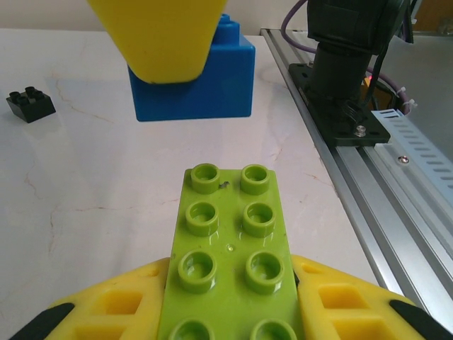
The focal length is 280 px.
Would a robot that believes the tiny black brick at (30,104) is further right than the lime green brick at (228,234) in this view be mistaken?
Yes
If the hand sits mid-frame, which side of it, left or right, has less room to spare because of the tiny black brick at (30,104)?
Left
If depth keying removed only the more distant of the lime green brick at (228,234) and the tiny black brick at (30,104), would the tiny black brick at (30,104) disappear from the picture?
Yes
Would the lime green brick at (228,234) need a longer hook than the tiny black brick at (30,104) to pull it in to the camera?
No
